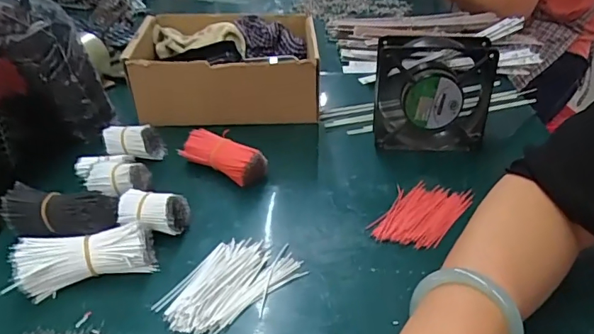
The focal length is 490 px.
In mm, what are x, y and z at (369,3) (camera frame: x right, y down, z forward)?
(163, -366, 1088)

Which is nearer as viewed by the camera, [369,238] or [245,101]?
[369,238]

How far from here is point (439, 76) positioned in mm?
484

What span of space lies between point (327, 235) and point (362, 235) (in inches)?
1.18

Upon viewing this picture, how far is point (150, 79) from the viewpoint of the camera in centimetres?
53.4

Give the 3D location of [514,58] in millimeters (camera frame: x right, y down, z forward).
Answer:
(320, -159, 696)

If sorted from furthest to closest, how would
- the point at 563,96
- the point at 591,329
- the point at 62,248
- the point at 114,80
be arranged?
the point at 563,96 > the point at 114,80 > the point at 62,248 > the point at 591,329

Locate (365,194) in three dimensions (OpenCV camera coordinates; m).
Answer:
(0.065, 0.026, 0.460)

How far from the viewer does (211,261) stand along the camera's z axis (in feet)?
1.266

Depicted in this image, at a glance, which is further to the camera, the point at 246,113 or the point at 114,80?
the point at 114,80

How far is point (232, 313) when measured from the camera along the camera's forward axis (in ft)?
1.133

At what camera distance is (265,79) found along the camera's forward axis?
53.5cm

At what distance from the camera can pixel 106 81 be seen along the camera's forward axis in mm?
663

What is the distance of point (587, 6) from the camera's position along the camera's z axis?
98.1 cm

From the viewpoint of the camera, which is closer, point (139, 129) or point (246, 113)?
point (139, 129)

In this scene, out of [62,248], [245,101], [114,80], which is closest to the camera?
[62,248]

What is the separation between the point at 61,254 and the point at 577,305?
1.246 ft

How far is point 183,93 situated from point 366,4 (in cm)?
65.5

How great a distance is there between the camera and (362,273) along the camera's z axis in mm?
379

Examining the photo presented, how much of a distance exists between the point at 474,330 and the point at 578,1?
3.199 feet

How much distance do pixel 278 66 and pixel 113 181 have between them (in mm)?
202

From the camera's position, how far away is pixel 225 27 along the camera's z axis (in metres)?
0.639

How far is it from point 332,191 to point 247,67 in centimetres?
16.7
